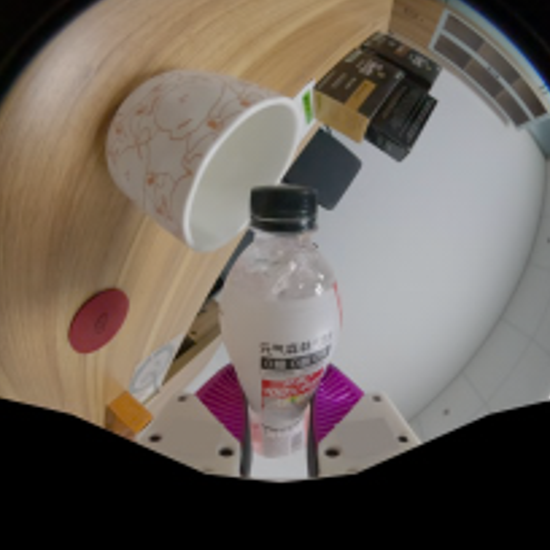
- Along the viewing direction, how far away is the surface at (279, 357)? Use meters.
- 0.087 m
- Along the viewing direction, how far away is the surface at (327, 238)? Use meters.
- 1.506 m
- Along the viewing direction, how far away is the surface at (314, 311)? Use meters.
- 0.084 m
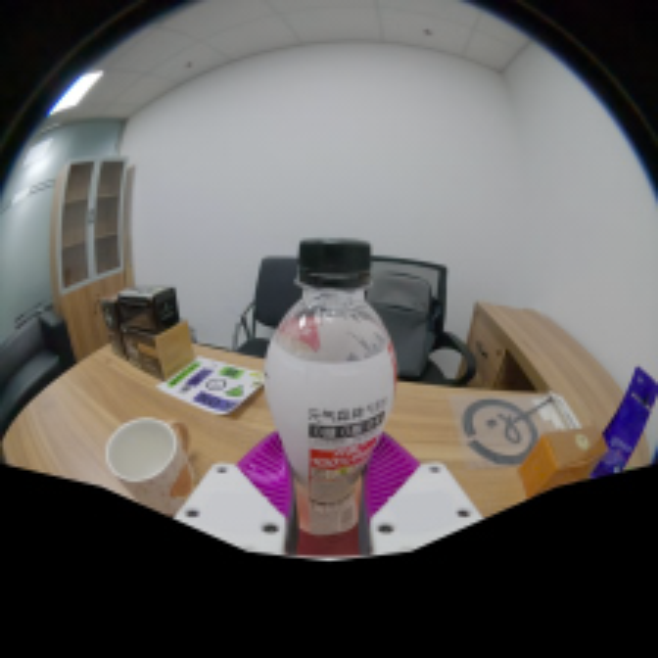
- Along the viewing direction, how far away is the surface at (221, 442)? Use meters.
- 0.311 m
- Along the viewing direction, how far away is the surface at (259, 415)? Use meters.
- 0.373 m
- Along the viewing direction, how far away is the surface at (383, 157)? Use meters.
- 1.225 m
